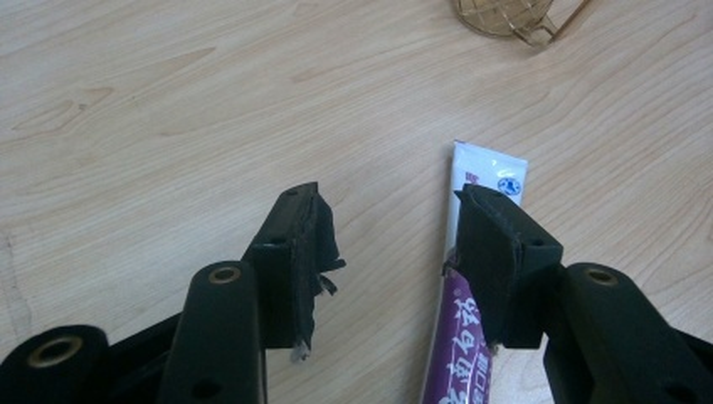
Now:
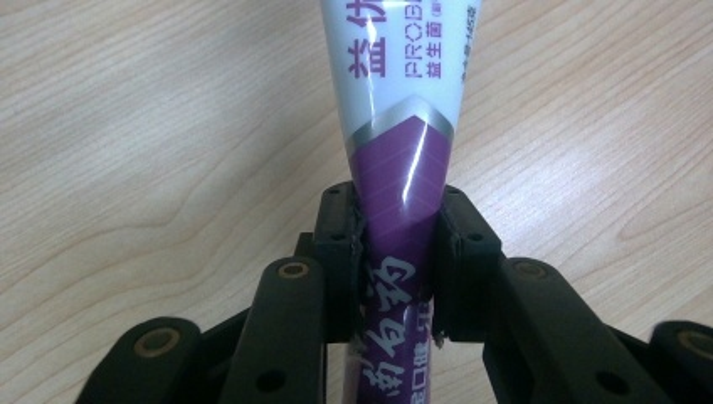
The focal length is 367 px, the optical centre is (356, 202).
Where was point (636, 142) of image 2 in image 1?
[634, 217]
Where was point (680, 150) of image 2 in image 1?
[673, 224]
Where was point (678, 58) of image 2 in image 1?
[648, 160]
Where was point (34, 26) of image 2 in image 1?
[201, 138]
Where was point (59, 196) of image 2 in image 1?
[191, 245]
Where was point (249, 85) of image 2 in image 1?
[336, 174]
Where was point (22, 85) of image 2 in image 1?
[185, 171]
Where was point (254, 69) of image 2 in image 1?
[340, 164]
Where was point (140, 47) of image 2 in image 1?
[265, 150]
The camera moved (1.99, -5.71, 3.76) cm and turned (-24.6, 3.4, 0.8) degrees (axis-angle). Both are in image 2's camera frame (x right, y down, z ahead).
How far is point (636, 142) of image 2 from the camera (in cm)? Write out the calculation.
In image 1: (634, 217)
Lens distortion: small
With the camera's turn undone = (634, 217) rotated by (24.6, -3.4, -0.8) degrees = (620, 51)
Parallax in y = 51 - 142 = -91 px
Pixels from centre = 51 - 202 = -151 px
Depth = (focal length * move down - pixels from centre * move ahead) / parallax = (367 * (-5.71) - (-151) * 3.76) / (-91) = (-2095.57 - (-567.76)) / (-91) = -1527.81 / (-91) = 16.8 cm
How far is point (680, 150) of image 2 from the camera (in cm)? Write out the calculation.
In image 1: (673, 224)
Lens distortion: small
With the camera's turn undone = (673, 224) rotated by (24.6, -3.4, -0.8) degrees = (656, 58)
Parallax in y = 58 - 150 = -92 px
Pixels from centre = 58 - 202 = -144 px
Depth = (focal length * move down - pixels from centre * move ahead) / parallax = (367 * (-5.71) - (-144) * 3.76) / (-92) = (-2095.57 - (-541.44)) / (-92) = -1554.13 / (-92) = 16.9 cm
